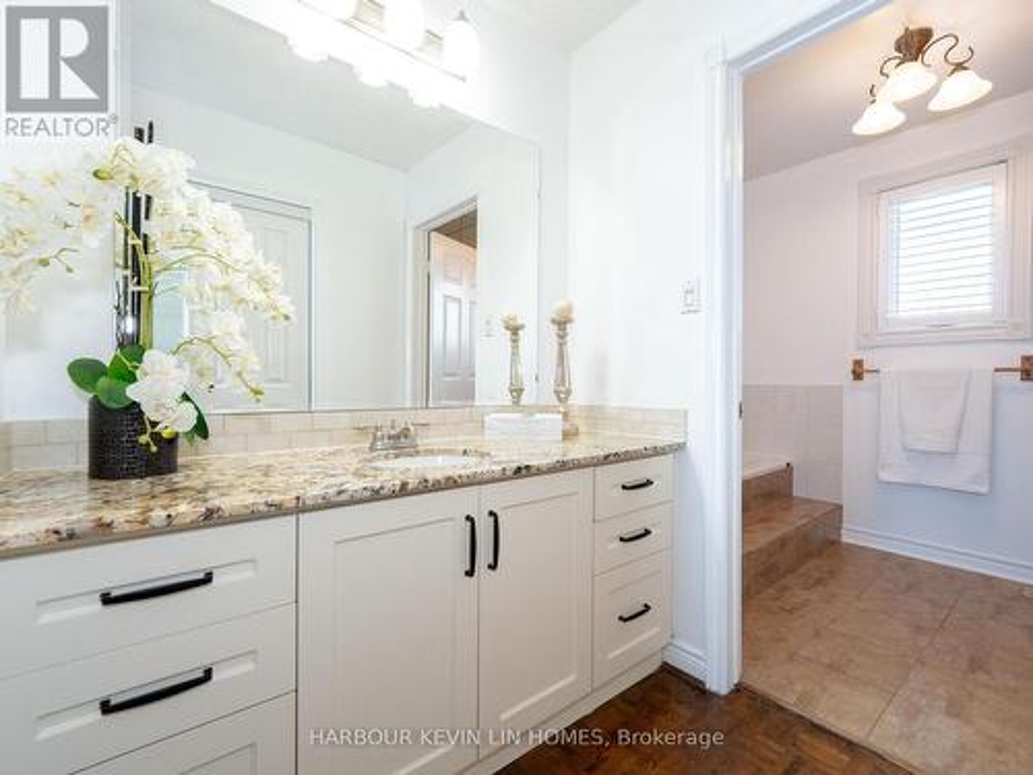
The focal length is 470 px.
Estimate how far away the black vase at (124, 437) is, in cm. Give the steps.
Edges: (88, 441), (177, 441)
True size ≈ 18.0 cm
Size in the image = 177 - 88 = 89 px
Distance from the camera = focal length · true size / size in the image = 470 · 18.0 / 89 = 95.1 cm
